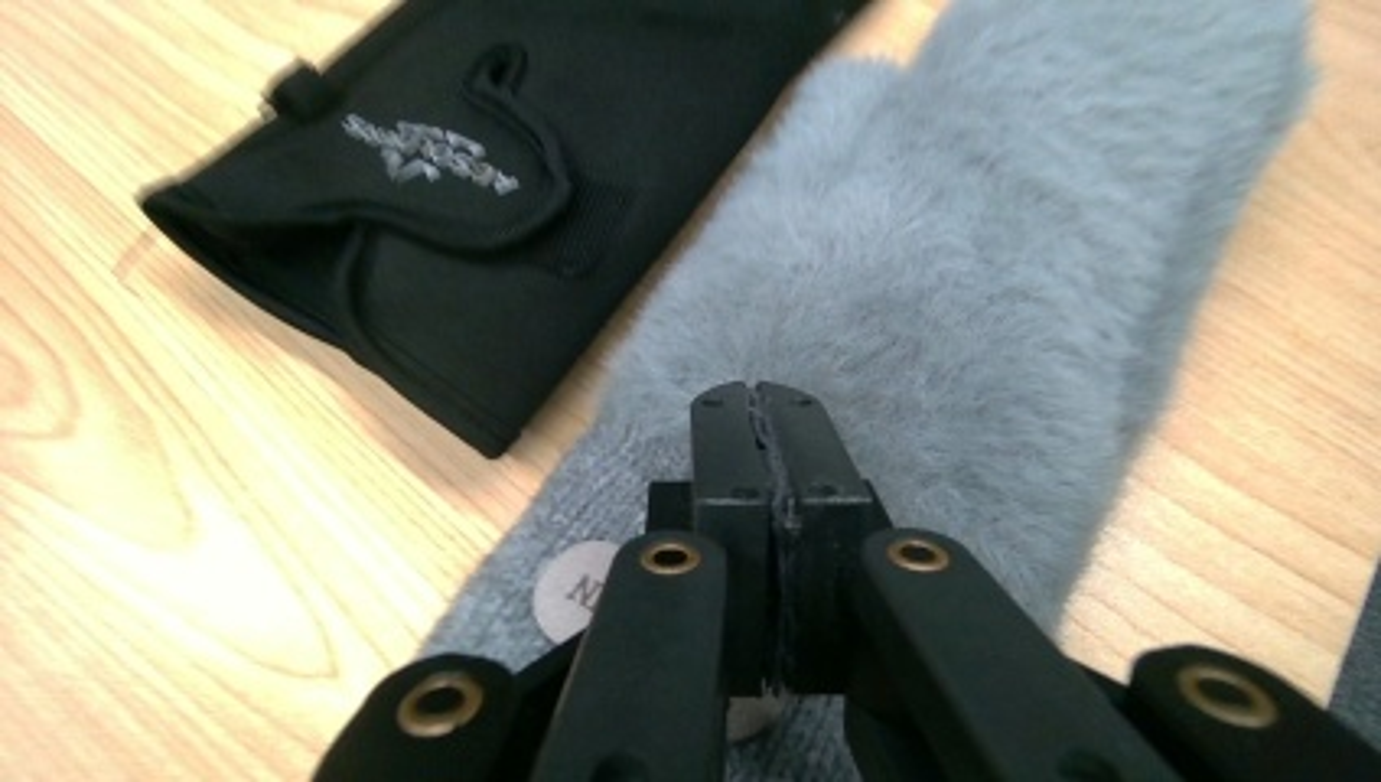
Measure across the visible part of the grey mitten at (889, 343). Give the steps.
True size ≈ 9.1 cm
Endpoints: (709, 226), (1116, 491)
Size in pixels = √((1116 - 709)² + (491 - 226)²) = 486 px
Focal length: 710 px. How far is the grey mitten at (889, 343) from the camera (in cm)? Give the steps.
Depth = focal length · true size / size in pixels = 710 · 9.1 / 486 = 13.3 cm
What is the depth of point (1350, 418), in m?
0.147
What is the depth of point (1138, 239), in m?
0.148
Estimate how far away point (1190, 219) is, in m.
0.153
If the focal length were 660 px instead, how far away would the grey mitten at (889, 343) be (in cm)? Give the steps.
Depth = focal length · true size / size in pixels = 660 · 9.1 / 486 = 12.4 cm
